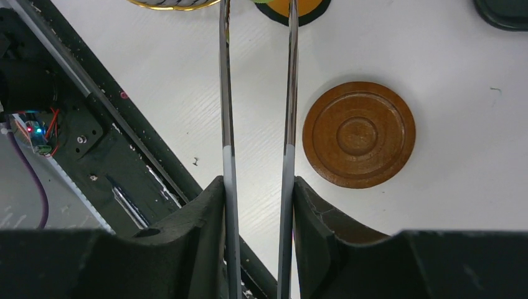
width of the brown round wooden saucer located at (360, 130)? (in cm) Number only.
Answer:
10.7
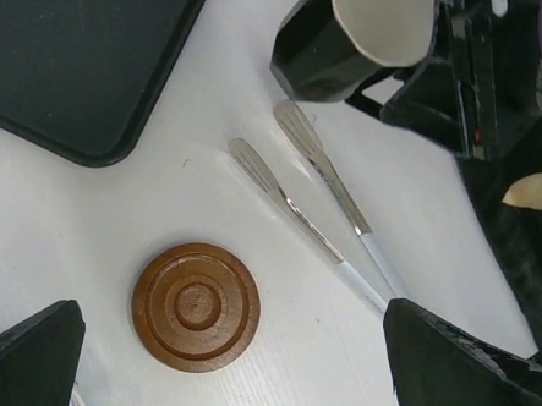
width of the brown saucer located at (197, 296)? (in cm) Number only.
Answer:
10.7
